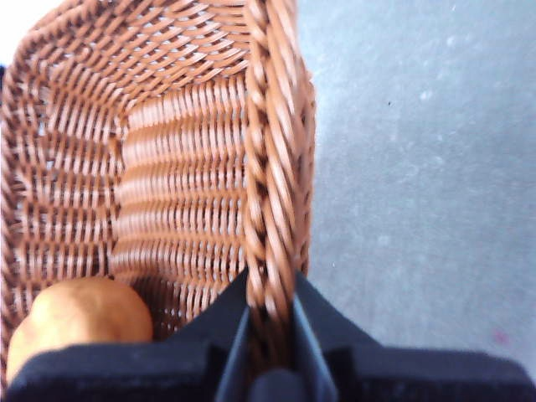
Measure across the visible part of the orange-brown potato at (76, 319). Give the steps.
True span ~ 6.6 cm
Endpoints: (10, 340), (141, 300)
Apparent span = sqrt((141 - 10)**2 + (340 - 300)**2) = 137 px
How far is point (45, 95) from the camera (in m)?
0.207
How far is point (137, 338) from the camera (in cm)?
17.4
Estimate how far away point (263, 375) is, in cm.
9.1
